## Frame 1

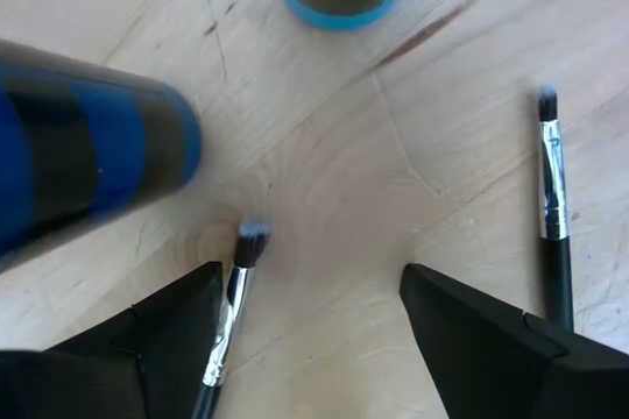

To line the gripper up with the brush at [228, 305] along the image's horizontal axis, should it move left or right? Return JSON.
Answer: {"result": "left"}
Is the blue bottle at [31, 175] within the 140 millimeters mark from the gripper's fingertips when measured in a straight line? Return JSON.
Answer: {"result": true}
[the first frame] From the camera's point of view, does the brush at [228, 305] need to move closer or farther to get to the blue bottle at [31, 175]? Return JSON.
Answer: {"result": "closer"}
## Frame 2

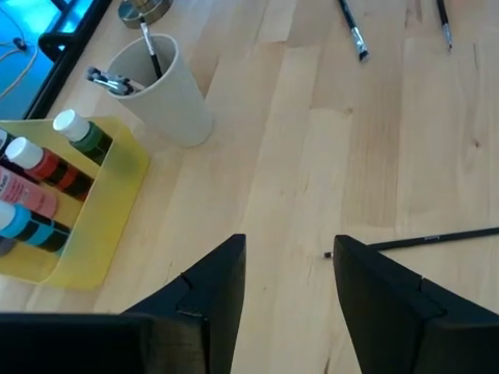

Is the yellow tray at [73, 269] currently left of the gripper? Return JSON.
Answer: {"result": true}
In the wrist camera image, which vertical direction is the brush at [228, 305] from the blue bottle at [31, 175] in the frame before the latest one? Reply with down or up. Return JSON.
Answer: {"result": "down"}
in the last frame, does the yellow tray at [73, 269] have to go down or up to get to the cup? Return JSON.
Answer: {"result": "up"}
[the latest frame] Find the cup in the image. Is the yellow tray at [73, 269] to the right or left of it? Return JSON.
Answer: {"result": "left"}
